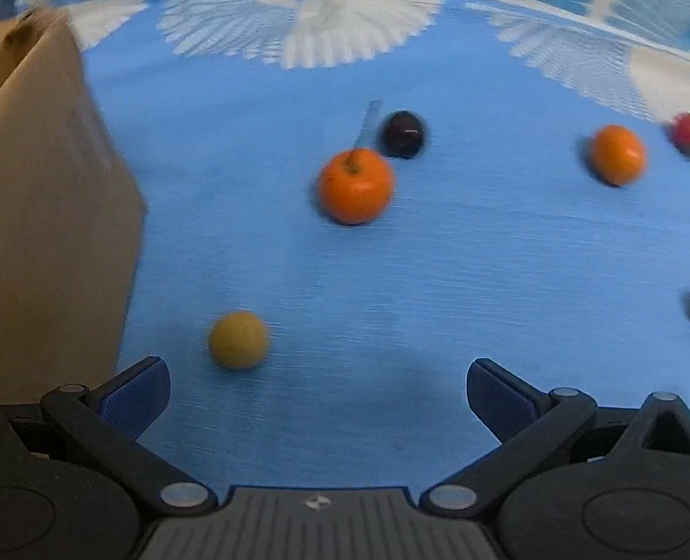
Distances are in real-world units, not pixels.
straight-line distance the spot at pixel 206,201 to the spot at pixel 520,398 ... 20.0 cm
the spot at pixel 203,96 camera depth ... 28.8 cm
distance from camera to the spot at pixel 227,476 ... 17.6 cm
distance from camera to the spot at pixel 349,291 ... 21.9 cm
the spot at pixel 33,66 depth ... 11.9 cm
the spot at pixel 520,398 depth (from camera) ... 10.6 cm
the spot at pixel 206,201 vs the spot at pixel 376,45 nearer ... the spot at pixel 206,201
